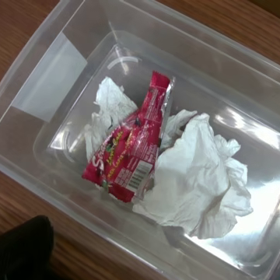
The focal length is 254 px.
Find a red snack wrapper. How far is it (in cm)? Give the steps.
Position in the image: (128, 144)
Edge pixels: (105, 188), (165, 101)
Size in the image = √((165 - 105)² + (188 - 101)²) = 106 px
Physical size ≈ 10.9 cm
Depth = focal length × physical size / size in the image = 254 × 10.9 / 106 = 26.1 cm
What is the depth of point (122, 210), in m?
0.291
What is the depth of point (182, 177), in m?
0.267
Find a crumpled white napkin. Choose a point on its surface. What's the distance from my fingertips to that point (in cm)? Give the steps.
Where the fingertips would meet: at (171, 230), depth ≈ 9.5 cm
Crumpled white napkin: at (196, 179), depth ≈ 26.5 cm
Forward = object depth - fingertip depth = 26.5 - 9.5 = 17.0 cm
Right of the fingertips ≈ 2.4 cm
Down from the fingertips ≈ 0.7 cm
Straight-line distance = √(forward² + right² + down²) = √(17.0² + 2.4² + 0.7²) = 17.2 cm
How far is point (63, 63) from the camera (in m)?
0.250
